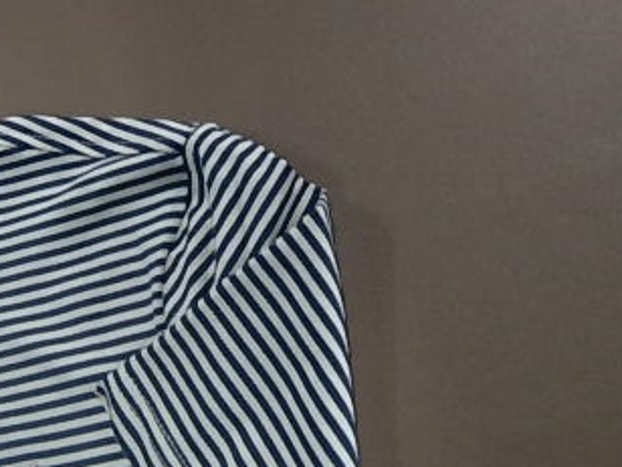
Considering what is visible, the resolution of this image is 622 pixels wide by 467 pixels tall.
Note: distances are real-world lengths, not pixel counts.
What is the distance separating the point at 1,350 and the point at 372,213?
0.17 meters

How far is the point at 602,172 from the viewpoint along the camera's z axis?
320 millimetres

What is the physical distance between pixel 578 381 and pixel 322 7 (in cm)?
17.0

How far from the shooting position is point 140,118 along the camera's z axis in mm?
386

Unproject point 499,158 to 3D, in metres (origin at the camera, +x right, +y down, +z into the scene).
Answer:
(0.066, -0.026, 0.332)

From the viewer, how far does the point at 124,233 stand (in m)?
0.37

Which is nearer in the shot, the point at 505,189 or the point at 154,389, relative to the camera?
the point at 505,189

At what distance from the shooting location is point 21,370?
377 millimetres

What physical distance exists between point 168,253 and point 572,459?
16.6 centimetres

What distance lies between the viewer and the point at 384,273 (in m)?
0.34

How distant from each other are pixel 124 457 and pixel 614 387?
0.18 metres

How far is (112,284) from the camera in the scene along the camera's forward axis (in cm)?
37.2

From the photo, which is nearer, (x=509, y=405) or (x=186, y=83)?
(x=509, y=405)

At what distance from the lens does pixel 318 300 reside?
1.108ft

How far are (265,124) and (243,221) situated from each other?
4.3 centimetres

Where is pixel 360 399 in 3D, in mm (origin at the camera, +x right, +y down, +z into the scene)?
(17, 58, 333)

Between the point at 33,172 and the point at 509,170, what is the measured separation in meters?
0.20

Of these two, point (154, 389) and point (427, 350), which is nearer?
point (427, 350)

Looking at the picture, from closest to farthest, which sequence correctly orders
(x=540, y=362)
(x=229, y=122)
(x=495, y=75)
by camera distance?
(x=540, y=362) → (x=495, y=75) → (x=229, y=122)

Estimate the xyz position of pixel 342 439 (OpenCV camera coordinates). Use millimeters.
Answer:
(11, 72, 328)

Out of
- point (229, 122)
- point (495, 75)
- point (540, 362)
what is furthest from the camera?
point (229, 122)

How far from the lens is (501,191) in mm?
330

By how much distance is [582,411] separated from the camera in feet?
1.01
